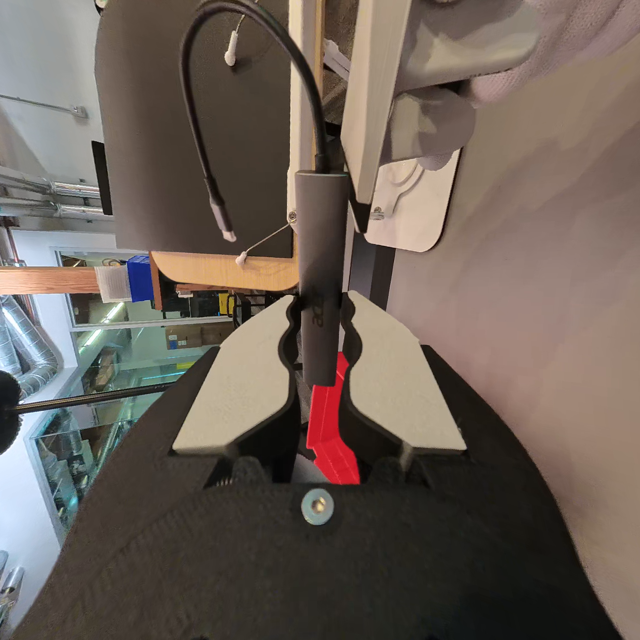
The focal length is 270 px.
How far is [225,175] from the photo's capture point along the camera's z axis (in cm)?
29.6

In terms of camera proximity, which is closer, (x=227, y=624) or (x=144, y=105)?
(x=227, y=624)

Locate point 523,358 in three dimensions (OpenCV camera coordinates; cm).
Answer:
(18.8, 3.5, 24.8)

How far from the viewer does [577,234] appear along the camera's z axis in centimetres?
20.7

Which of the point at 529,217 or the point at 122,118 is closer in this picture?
the point at 529,217

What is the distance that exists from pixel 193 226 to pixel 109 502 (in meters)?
0.330

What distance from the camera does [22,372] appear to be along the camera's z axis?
2690 mm

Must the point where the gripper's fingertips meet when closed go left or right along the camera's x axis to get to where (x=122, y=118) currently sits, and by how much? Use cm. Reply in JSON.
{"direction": "left", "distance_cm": 26.4}

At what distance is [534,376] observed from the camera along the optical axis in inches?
9.49

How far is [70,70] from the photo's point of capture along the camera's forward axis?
3.005 m

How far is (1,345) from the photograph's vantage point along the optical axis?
8.187 feet

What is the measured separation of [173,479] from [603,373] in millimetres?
280

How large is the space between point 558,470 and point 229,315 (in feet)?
13.297

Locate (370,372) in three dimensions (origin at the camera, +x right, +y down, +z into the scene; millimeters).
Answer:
(15, 16, 82)

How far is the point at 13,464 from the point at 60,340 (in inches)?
56.52

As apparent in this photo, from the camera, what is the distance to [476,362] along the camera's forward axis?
290 millimetres

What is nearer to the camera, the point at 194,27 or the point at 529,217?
the point at 194,27

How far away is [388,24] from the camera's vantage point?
0.266 ft

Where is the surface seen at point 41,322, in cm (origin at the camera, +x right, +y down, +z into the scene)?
(-322.8, 3.3, 310.9)

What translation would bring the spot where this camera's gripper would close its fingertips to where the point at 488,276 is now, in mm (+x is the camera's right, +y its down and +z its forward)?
(171, -33, 130)

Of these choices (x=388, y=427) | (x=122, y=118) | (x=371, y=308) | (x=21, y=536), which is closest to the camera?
(x=388, y=427)

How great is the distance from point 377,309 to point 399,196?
12.61 inches

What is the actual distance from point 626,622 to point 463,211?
1.180 ft

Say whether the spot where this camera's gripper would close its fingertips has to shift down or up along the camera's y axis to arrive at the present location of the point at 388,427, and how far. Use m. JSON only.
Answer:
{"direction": "down", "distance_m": 0.037}

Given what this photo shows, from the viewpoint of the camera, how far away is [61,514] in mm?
3348

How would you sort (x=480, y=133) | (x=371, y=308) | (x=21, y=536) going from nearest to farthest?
(x=371, y=308) → (x=480, y=133) → (x=21, y=536)

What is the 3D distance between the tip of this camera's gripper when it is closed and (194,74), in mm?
318
